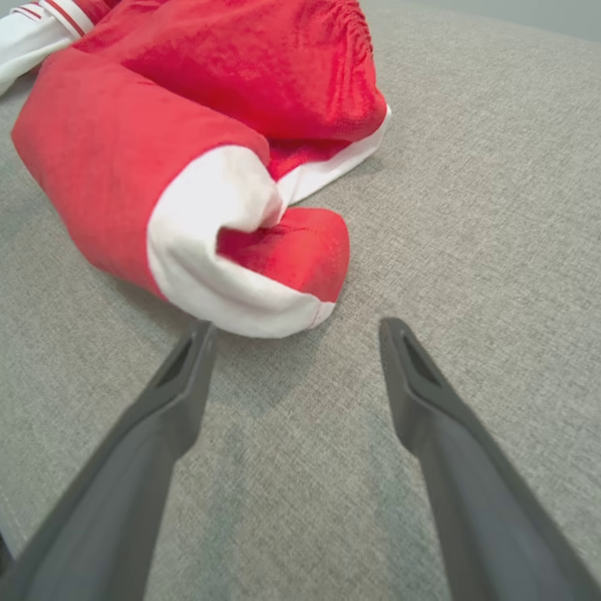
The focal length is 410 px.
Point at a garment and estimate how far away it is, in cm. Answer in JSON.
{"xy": [205, 109], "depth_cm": 14.5}
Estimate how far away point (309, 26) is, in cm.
17.1
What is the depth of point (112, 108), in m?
0.14
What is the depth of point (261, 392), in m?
0.14
